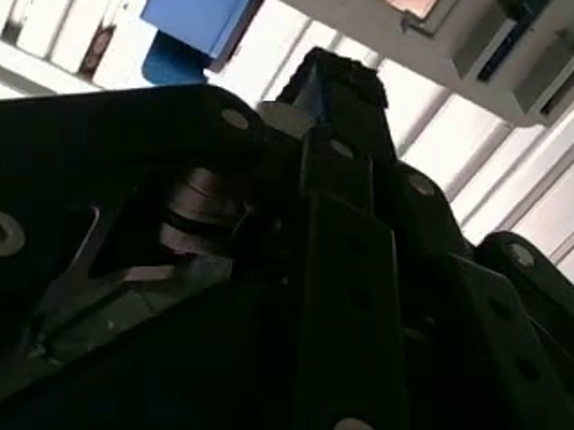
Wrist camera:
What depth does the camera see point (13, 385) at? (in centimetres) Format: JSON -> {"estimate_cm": 7}
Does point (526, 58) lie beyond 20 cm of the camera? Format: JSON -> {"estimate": true}
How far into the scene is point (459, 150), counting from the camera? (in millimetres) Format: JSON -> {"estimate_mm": 375}
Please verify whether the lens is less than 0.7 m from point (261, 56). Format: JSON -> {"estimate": true}
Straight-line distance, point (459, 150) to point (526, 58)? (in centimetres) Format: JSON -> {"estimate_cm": 6}
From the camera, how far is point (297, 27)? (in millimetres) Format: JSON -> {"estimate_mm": 336}
